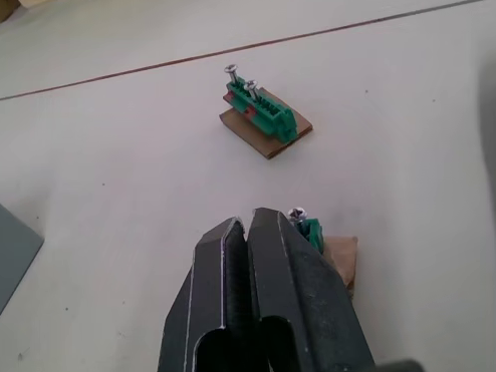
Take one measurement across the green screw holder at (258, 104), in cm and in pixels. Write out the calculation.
True span ≈ 1.3 cm
Edges: (247, 119), (266, 95)
Span in the image = √((266 - 247)² + (119 - 95)²) = 31 px
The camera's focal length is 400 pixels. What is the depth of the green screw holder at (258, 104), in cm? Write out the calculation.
Depth = focal length · true span / span in the image = 400 · 1.3 / 31 = 16.8 cm
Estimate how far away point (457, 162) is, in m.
0.15
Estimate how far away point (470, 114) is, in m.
0.16
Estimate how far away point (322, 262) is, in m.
0.07
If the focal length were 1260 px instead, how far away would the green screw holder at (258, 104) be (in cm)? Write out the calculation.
Depth = focal length · true span / span in the image = 1260 · 1.3 / 31 = 52.8 cm
